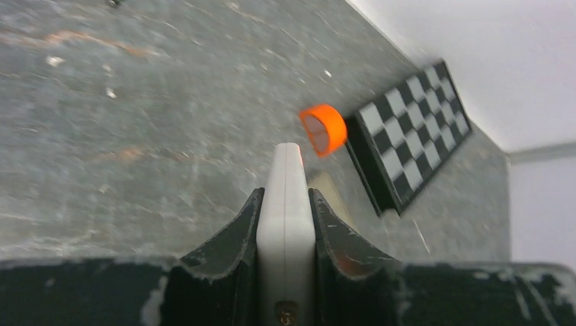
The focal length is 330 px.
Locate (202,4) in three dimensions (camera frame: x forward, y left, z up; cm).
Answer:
(36.4, 9.6, 17.7)

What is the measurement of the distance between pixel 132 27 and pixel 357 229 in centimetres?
36.1

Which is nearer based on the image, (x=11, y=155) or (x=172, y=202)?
(x=11, y=155)

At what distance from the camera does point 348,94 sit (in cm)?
49.1

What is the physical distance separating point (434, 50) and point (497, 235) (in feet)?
1.43

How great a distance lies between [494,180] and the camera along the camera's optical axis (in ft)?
2.52

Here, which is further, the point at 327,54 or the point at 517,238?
the point at 517,238

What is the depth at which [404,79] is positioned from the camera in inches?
23.28

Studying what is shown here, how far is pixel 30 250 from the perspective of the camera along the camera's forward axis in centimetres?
24.5

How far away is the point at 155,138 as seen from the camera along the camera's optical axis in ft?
1.02

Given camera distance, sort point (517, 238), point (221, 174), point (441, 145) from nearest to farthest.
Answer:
point (221, 174), point (441, 145), point (517, 238)

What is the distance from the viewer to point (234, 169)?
1.168ft

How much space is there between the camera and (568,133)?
746 mm

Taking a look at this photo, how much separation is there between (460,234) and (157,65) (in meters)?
0.60

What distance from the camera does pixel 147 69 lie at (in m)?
0.32

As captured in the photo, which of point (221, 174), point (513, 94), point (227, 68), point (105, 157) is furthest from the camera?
point (513, 94)

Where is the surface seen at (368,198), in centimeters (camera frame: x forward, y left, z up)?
(48.1, -11.7, -5.2)

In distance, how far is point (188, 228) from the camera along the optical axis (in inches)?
12.47

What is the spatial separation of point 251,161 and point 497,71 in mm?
548

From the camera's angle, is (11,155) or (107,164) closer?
(11,155)

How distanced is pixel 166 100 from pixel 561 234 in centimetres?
87.2

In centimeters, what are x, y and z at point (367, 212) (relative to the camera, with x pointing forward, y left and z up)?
(47.4, -11.5, -7.1)
